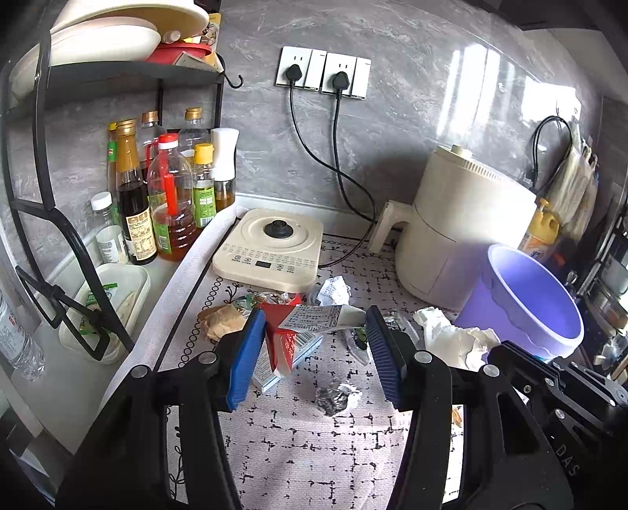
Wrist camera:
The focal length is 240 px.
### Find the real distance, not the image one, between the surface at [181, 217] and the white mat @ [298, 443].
363 millimeters.

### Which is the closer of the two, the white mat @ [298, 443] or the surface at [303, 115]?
The white mat @ [298, 443].

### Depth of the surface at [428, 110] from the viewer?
398 millimeters.

